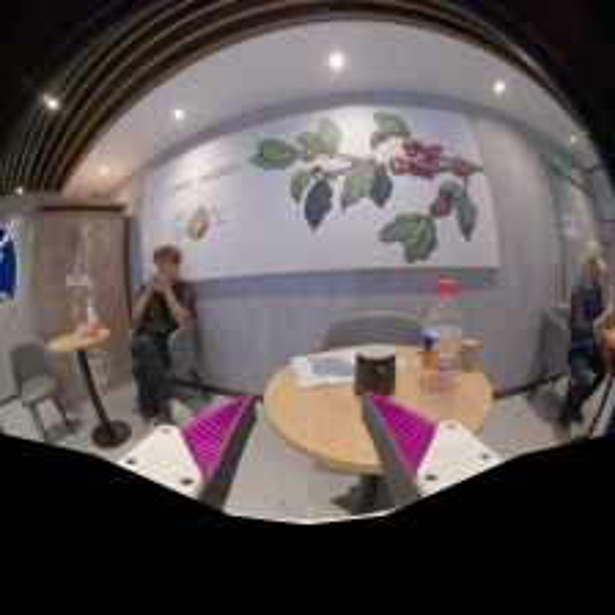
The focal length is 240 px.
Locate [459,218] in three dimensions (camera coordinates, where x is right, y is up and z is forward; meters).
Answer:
(0.960, 0.556, 1.216)

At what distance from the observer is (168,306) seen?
5.002 feet

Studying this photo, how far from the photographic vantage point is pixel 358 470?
0.933ft

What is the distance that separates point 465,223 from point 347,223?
2.558 feet

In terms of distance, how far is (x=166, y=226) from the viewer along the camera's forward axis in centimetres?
178.3

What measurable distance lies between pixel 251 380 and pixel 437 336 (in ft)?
5.780

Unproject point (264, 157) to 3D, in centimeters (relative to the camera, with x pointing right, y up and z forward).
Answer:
(-30.5, 106.1, 146.1)

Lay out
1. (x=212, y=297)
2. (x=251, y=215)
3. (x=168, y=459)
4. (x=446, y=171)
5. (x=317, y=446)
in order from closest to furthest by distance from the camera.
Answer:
(x=168, y=459)
(x=317, y=446)
(x=446, y=171)
(x=251, y=215)
(x=212, y=297)

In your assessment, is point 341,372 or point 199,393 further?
point 199,393

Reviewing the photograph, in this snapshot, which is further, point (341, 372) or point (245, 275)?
point (245, 275)

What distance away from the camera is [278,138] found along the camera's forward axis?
140.7 cm

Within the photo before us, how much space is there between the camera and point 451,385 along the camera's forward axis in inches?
11.55

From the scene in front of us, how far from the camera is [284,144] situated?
4.613 feet

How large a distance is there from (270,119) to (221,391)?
2.292 metres

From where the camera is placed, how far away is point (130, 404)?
1.551 meters

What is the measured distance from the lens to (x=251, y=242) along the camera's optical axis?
5.244 ft

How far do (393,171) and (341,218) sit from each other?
0.471 m

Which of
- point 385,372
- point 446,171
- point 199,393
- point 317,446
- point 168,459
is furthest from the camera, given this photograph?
point 199,393

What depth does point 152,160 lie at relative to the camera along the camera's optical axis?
174.5cm

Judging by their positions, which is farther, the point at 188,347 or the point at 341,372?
the point at 188,347

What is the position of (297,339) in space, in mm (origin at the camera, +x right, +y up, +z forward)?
(-68, -226, 1662)

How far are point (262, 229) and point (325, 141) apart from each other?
29.86 inches

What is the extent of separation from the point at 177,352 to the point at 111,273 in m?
1.283
